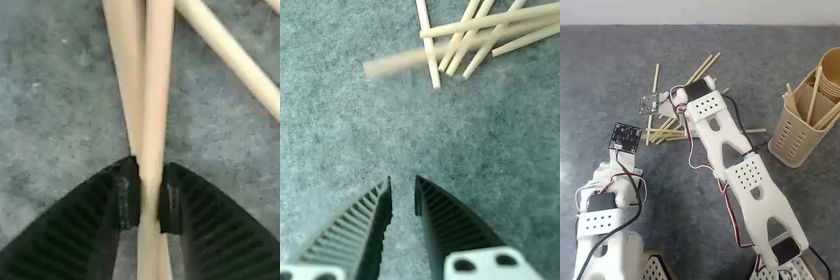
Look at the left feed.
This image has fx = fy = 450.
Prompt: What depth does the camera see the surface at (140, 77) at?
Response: ~136 millimetres

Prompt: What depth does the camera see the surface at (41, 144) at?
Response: ~147 millimetres

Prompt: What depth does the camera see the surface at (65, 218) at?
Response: ~108 millimetres

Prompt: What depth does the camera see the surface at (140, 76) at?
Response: ~136 millimetres

